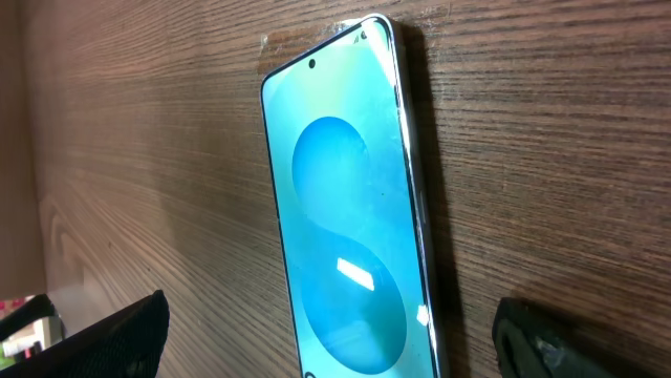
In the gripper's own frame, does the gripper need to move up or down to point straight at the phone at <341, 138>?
Up.
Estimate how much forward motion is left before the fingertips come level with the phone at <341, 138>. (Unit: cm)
About 4.2 centimeters.
